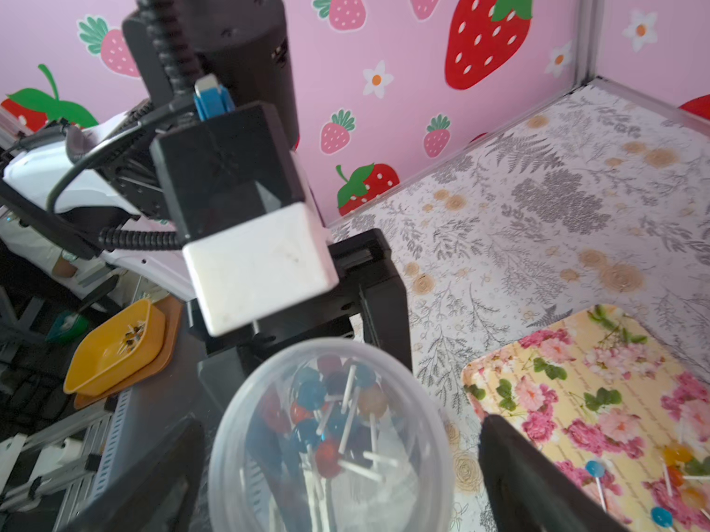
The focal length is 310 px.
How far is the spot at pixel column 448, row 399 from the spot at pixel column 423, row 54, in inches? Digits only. 22.9
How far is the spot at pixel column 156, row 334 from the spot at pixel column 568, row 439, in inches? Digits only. 32.0
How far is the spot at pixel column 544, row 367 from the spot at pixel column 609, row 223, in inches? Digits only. 9.5
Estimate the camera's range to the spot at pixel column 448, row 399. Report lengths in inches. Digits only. 17.6
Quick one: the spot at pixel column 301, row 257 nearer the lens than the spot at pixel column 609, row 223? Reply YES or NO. YES.
